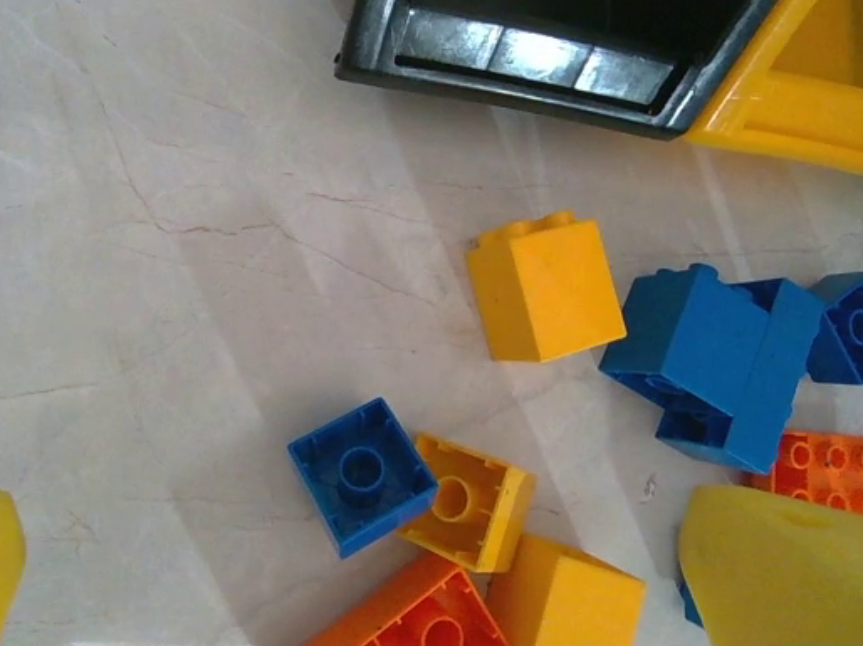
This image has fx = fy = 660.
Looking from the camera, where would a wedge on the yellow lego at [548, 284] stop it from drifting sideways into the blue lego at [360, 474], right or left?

Left.

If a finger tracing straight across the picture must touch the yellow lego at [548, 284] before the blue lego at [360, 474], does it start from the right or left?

Right.

